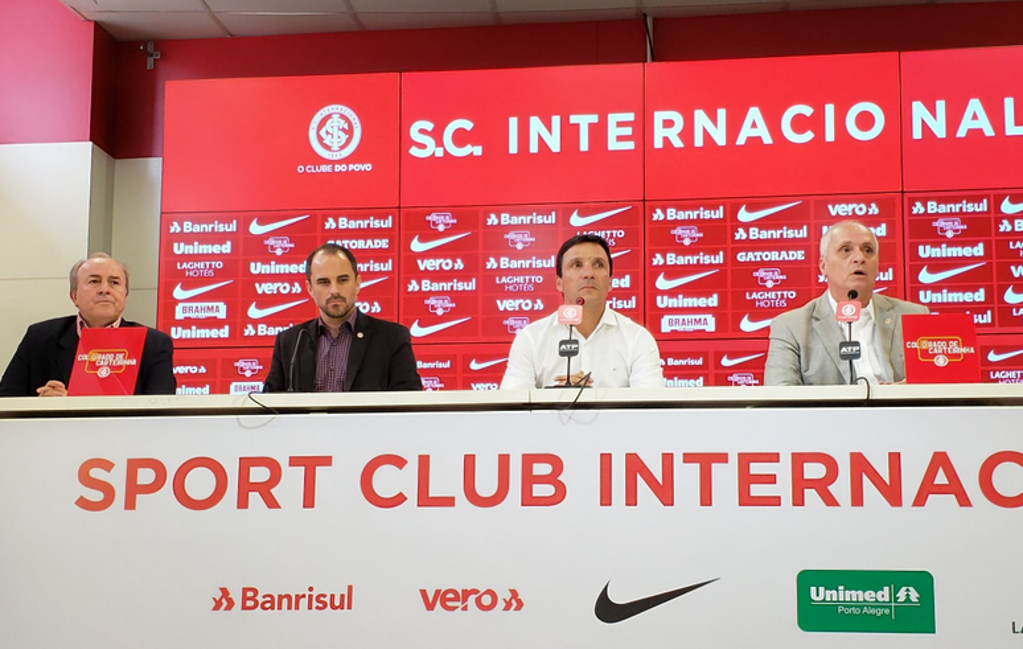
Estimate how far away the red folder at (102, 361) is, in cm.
261.3
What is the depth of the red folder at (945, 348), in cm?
240.8
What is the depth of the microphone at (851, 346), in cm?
256.4
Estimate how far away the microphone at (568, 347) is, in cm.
259.8
